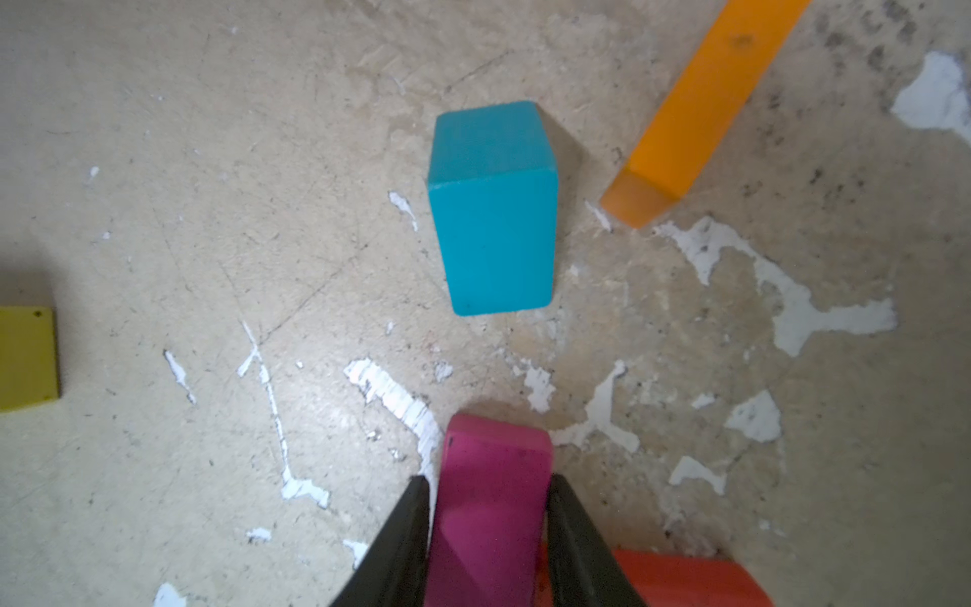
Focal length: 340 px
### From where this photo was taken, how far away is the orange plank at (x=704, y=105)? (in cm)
Somewhere near 7.2 centimetres.

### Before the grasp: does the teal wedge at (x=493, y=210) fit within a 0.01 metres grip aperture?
Nope.

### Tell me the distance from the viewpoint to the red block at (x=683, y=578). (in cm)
I'd say 9.0 centimetres.

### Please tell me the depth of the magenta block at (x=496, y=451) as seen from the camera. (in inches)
The depth is 3.4 inches.

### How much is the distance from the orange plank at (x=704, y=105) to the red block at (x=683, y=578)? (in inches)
They're about 4.3 inches apart.

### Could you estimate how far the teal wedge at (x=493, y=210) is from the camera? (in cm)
That's 8.0 centimetres.

